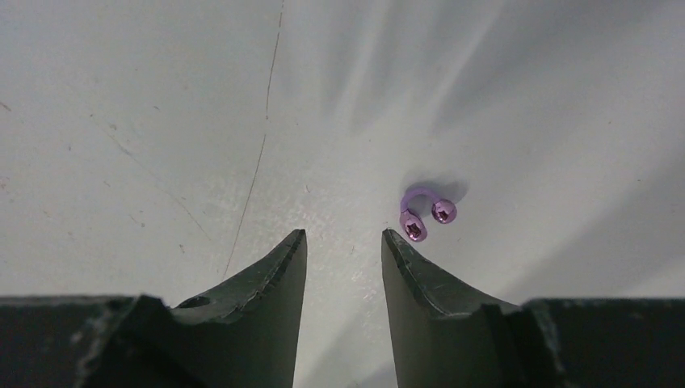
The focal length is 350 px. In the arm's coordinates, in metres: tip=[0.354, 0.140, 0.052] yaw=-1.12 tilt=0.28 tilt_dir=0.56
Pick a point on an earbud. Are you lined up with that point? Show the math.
Earbud: pixel (443, 209)
Spot straight below the gripper: (346, 185)
Offset right in the image ~ 0.050 m
Offset up in the image ~ -0.009 m
Image right, in the arm's axes = (cos(yaw), sin(yaw)) = (cos(-1.12), sin(-1.12)) = (0.436, -0.900)
Image up, in the arm's axes = (-sin(yaw), cos(yaw)) = (0.900, 0.436)
Move = offset right * image right + offset up * image up = 0.050 * (0.436, -0.900) + (-0.009) * (0.900, 0.436) = (0.014, -0.049) m
Target = tip + move = (0.354, 0.140) + (0.014, -0.049) = (0.368, 0.091) m
Distance to move = sqrt(0.014**2 + (-0.049)**2) = 0.051 m
Lined up (within 0.02 m)? 0.051 >= 0.02, so no
